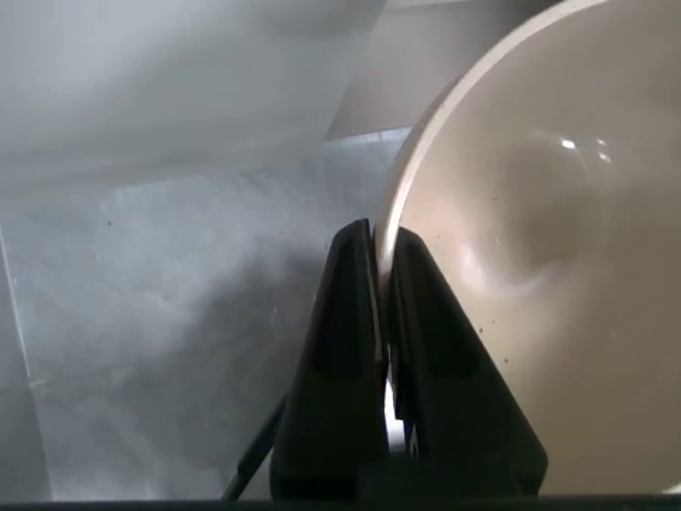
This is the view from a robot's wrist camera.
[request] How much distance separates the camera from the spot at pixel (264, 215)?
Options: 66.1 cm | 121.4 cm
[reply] 66.1 cm
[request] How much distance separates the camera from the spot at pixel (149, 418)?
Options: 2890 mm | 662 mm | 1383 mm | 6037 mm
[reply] 662 mm
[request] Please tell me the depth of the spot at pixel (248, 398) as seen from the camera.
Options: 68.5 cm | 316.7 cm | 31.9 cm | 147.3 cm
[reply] 68.5 cm
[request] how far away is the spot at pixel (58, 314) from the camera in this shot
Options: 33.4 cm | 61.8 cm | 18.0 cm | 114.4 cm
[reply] 61.8 cm
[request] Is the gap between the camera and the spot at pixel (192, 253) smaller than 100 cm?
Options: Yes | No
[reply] Yes
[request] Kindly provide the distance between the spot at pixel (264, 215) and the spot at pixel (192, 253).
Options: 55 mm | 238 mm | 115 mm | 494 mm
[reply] 115 mm
